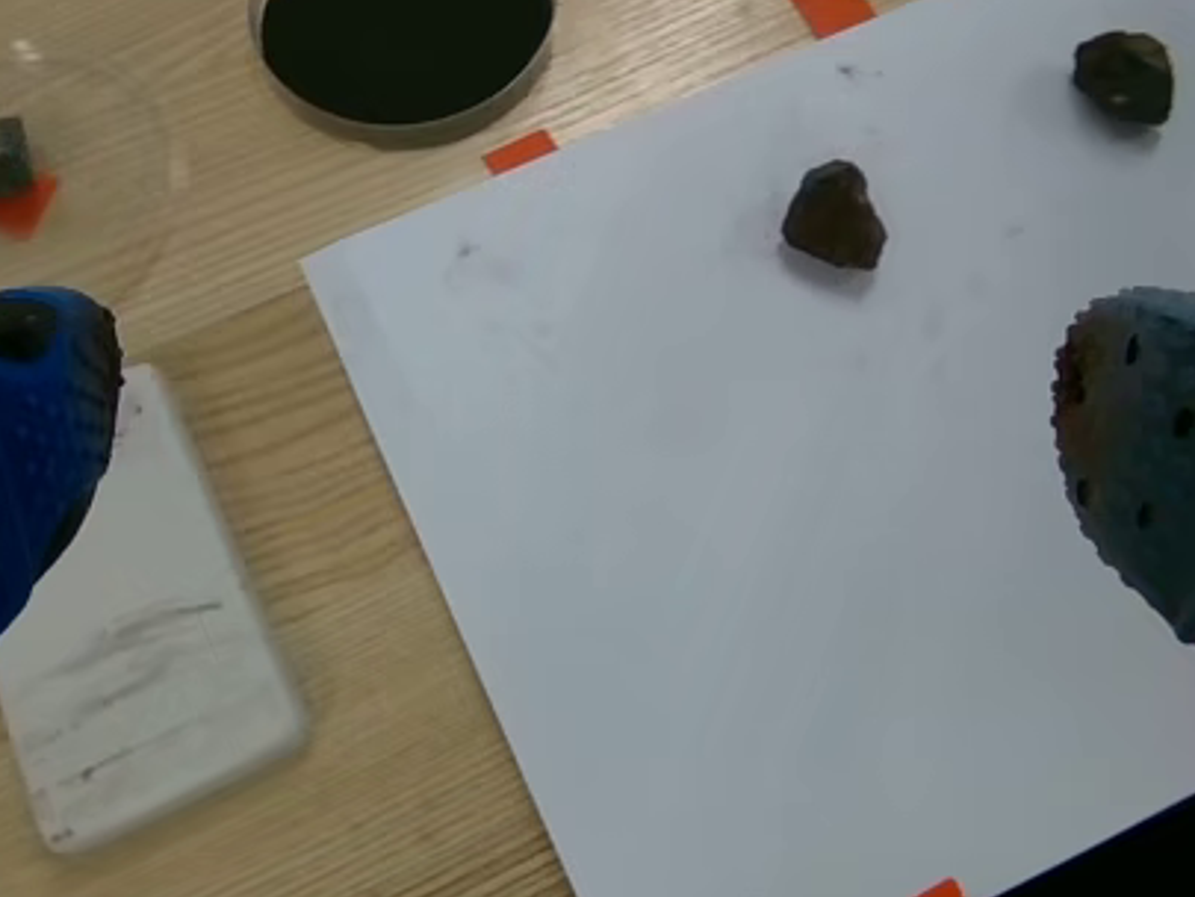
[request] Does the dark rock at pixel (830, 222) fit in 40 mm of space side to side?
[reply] Yes.
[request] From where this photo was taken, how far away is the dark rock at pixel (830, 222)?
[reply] The dark rock at pixel (830, 222) sits about 295 mm away.
